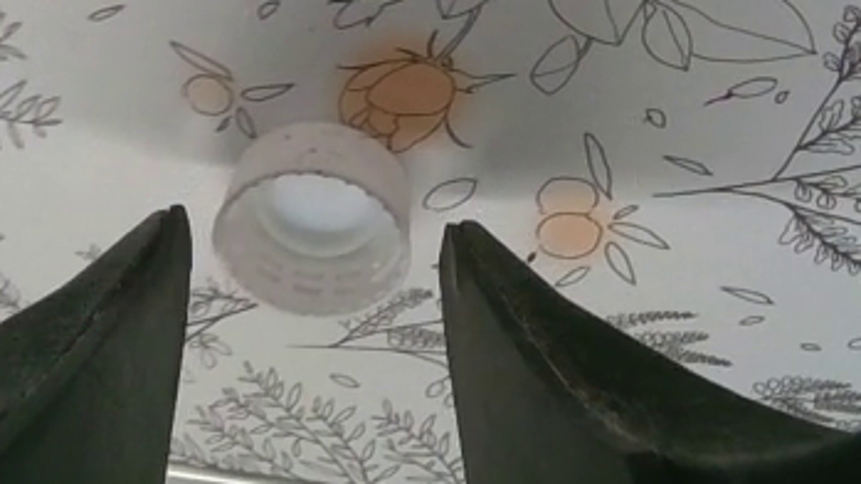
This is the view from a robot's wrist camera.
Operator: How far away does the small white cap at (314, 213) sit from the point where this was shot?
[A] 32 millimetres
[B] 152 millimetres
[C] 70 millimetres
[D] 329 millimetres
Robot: [B] 152 millimetres
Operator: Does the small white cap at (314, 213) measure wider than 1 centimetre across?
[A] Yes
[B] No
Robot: [A] Yes
